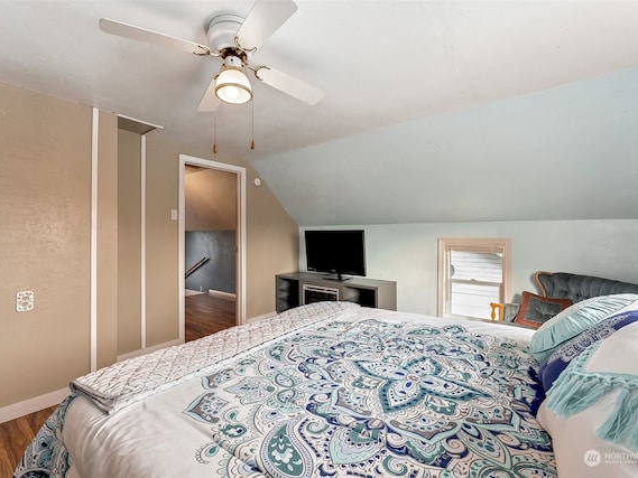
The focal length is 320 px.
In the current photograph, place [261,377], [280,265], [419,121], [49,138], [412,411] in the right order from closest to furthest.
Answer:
1. [412,411]
2. [261,377]
3. [49,138]
4. [419,121]
5. [280,265]

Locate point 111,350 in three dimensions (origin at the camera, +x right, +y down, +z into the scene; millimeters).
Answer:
(-1724, 930, 2570)

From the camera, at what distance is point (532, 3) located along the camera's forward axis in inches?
56.1

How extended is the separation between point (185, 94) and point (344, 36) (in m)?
1.28

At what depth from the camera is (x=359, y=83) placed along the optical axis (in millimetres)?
2106

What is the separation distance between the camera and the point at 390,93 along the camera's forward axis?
7.40 feet

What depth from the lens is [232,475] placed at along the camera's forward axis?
0.78 m

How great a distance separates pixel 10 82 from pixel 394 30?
2.47 metres

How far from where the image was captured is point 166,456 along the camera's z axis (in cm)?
85

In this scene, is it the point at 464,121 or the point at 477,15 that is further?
the point at 464,121

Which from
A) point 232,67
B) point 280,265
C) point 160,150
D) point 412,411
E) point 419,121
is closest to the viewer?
point 412,411

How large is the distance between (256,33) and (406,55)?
2.89 feet

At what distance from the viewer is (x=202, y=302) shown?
5.64m

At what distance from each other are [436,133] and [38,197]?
3146 millimetres

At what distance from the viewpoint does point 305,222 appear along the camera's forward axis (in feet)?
16.1

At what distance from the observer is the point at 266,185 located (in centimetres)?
450

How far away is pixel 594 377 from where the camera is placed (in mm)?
845

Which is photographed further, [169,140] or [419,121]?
[169,140]

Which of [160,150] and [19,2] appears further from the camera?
[160,150]

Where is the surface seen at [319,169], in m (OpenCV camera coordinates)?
(-0.01, -0.84, 3.82)

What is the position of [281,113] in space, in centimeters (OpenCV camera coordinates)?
(-31, -104, 262)

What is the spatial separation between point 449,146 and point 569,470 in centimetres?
264

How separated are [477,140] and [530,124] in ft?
1.27
